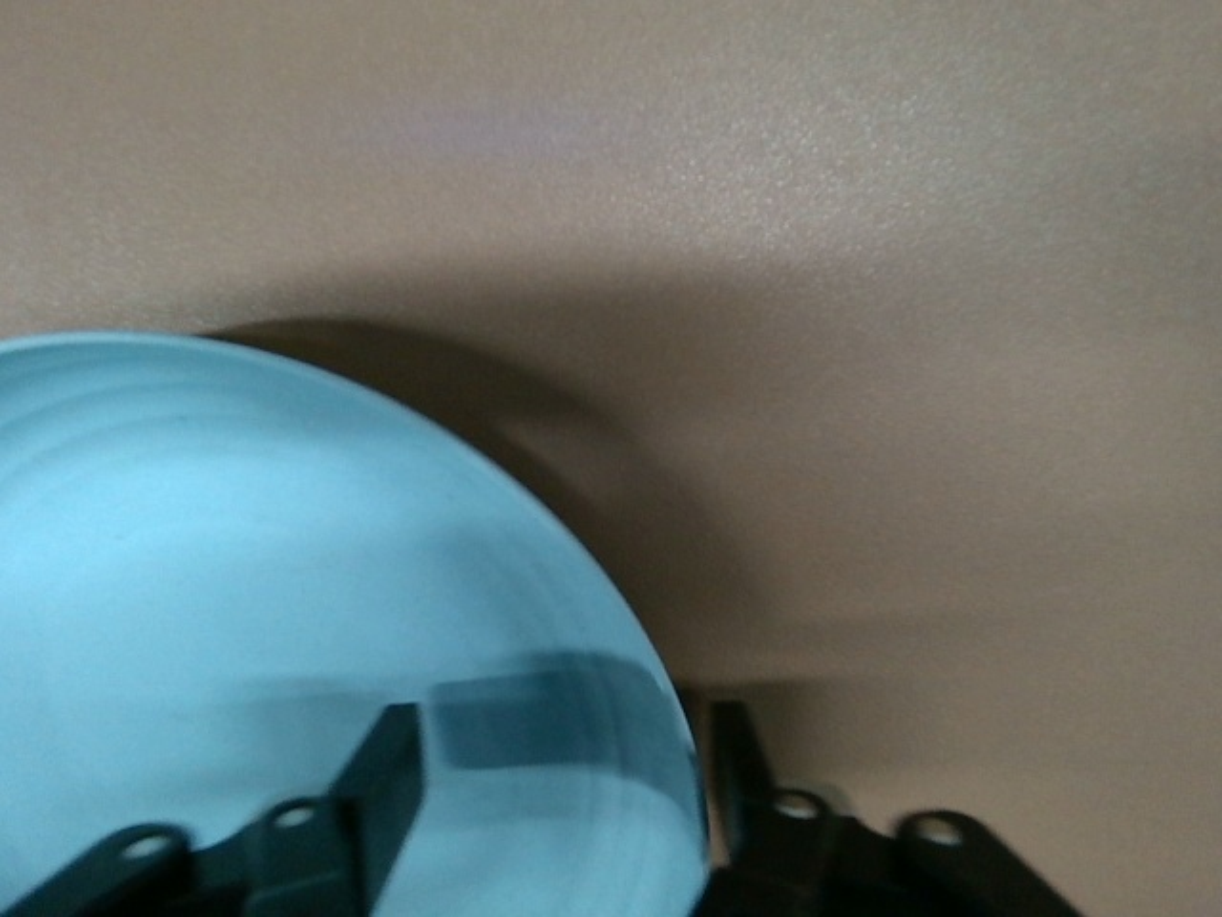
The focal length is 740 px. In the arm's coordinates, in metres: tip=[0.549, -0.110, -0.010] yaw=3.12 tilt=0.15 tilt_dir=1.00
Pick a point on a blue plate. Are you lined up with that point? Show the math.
Blue plate: pixel (247, 614)
Where the gripper would land: (567, 730)
Offset right in the picture: about -0.067 m
Offset up in the picture: about 0.029 m
Picture right, in the arm's axes = (cos(yaw), sin(yaw)) = (cos(3.12), sin(3.12)) = (-1.000, 0.022)
Picture up, in the arm's axes = (-sin(yaw), cos(yaw)) = (-0.022, -1.000)
Move = offset right * picture right + offset up * picture up = -0.067 * (-1.000, 0.022) + 0.029 * (-0.022, -1.000) = (0.066, -0.030) m
Goal = tip + move = (0.549, -0.110) + (0.066, -0.030) = (0.615, -0.140) m
Length of the move = sqrt(0.066^2 + (-0.030)^2) = 0.072 m
Lined up (within 0.02 m)? 0.072 >= 0.02, so no
